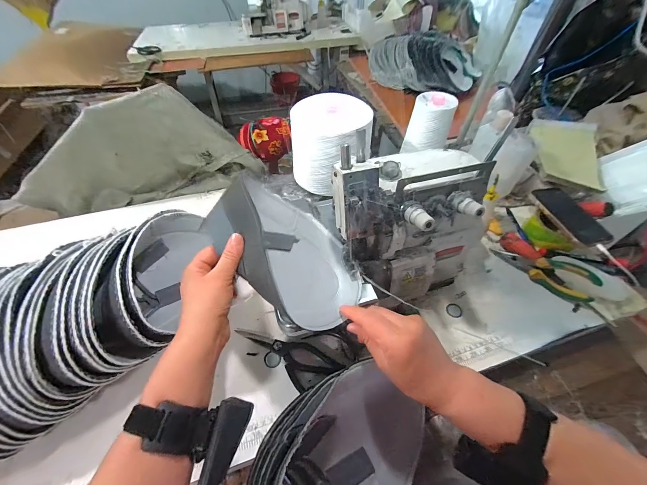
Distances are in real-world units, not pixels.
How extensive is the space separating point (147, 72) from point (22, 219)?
123.0 cm

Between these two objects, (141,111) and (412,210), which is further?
(141,111)

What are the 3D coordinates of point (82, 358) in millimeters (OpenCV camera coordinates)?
(-266, 128, 305)

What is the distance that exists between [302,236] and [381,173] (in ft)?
0.477

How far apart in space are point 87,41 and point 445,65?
63.31 inches

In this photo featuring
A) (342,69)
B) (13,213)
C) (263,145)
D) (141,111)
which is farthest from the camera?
(13,213)

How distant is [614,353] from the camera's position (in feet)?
1.491

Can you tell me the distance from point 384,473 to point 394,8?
6.036 feet

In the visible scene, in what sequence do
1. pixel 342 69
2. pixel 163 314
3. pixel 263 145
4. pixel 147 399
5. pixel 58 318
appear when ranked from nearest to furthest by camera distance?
pixel 147 399 < pixel 58 318 < pixel 163 314 < pixel 263 145 < pixel 342 69

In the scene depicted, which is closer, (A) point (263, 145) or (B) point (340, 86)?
(A) point (263, 145)

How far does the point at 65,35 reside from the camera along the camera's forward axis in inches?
50.21

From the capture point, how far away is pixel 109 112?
51.5 cm

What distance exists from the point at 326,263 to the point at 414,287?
5.93 inches

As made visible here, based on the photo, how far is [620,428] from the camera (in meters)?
0.411

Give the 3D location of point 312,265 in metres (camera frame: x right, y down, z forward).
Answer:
(-0.015, 0.031, 0.377)

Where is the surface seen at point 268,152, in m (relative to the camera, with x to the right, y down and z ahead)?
(-0.260, -0.427, 1.306)

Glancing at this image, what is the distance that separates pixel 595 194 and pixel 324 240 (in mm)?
579

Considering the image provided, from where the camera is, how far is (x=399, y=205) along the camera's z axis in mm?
333

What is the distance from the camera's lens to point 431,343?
0.286 metres

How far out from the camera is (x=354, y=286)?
1.180 feet

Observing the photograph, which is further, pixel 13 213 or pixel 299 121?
pixel 13 213

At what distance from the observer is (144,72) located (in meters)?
1.213

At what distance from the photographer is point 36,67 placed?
1147mm
